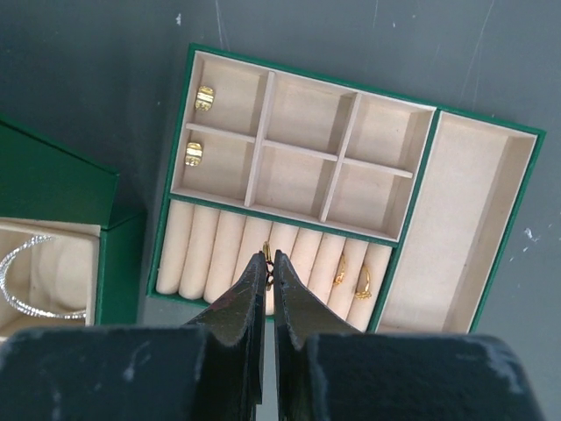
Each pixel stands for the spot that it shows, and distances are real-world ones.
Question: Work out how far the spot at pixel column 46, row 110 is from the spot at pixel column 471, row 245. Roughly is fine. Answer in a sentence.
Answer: It comes to 30 centimeters.

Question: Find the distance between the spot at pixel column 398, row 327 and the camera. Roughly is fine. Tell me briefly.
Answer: Somewhere near 25 centimeters.

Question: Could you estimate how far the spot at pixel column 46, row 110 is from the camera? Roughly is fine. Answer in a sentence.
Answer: The camera is 22 centimeters from the spot at pixel column 46, row 110.

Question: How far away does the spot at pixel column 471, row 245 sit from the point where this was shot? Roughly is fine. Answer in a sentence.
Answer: That's 24 centimeters.

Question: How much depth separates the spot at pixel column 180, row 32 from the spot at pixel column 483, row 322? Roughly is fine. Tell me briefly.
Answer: About 4 centimeters.

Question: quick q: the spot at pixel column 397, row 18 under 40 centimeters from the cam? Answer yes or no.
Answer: Yes.

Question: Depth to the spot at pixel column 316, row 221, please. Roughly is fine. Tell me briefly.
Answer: Depth: 22 centimeters.

